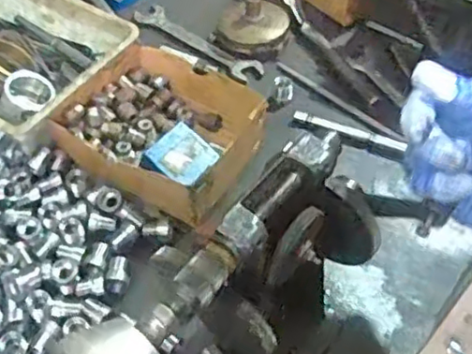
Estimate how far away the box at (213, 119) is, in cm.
58.9
